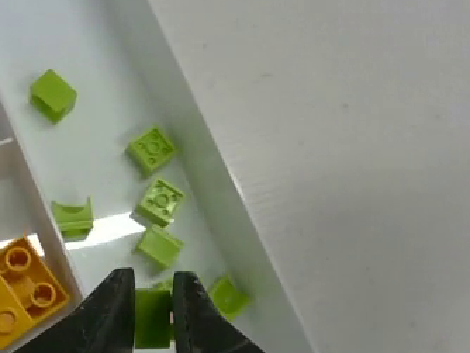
**Question:** Width across the green brick at (54,96), please. (Unit: inches)
**Answer:** 0.8 inches

